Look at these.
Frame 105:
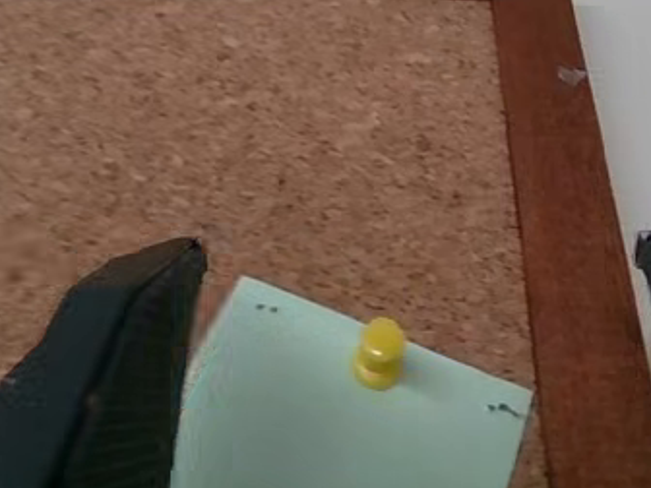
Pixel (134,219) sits thirteen centimetres from the camera.
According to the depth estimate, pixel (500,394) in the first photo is twelve centimetres from the camera.
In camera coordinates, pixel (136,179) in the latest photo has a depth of fourteen centimetres.
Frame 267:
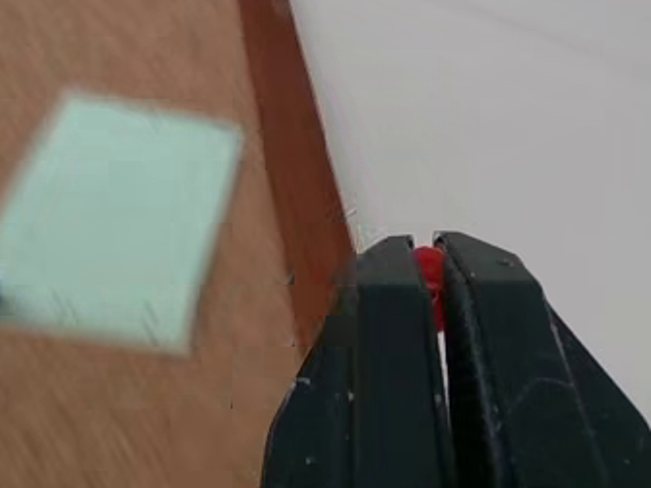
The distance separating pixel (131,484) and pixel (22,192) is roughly eight centimetres.
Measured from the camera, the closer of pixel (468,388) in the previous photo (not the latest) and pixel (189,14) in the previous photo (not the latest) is pixel (468,388) in the previous photo (not the latest).
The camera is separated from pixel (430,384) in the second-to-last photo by twelve centimetres.
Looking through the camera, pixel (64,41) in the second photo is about twenty-two centimetres away.
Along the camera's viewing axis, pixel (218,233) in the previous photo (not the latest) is thirteen centimetres out.
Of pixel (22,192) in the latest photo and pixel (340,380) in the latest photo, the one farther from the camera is pixel (22,192) in the latest photo.
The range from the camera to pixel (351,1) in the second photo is twenty-nine centimetres.
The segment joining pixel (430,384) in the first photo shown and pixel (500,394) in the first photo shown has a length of one centimetre.
